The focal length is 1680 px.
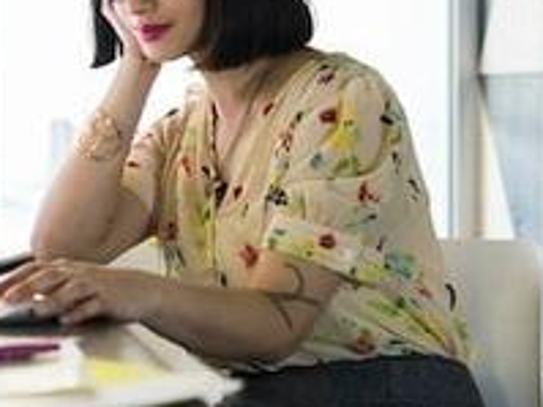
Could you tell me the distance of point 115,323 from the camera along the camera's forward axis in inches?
59.9

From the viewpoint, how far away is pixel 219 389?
113 centimetres

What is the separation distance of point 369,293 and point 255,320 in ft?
0.72

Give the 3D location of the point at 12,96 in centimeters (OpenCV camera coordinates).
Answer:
(-61, -25, 392)

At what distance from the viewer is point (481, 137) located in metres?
3.91

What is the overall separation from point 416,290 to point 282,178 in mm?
200

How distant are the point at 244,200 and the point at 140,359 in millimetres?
668

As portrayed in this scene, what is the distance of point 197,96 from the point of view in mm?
2191

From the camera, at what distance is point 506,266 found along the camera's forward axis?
2.15 metres

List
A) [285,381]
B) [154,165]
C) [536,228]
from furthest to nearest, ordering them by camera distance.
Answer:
1. [536,228]
2. [154,165]
3. [285,381]

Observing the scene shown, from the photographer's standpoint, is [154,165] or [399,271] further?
[154,165]

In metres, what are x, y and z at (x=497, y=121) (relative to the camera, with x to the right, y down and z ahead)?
(0.51, -0.18, 3.79)

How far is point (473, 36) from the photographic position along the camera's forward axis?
3929 mm

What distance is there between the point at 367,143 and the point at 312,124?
0.21 feet

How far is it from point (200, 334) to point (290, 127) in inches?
13.0

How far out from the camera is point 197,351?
1668 mm

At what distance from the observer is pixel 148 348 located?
4.45 feet

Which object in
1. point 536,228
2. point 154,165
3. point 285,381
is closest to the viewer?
point 285,381

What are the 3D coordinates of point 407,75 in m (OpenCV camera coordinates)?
(0.33, -0.31, 4.05)

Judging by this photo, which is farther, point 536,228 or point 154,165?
point 536,228

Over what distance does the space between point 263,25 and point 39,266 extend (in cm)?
57

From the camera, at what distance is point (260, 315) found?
5.52 ft
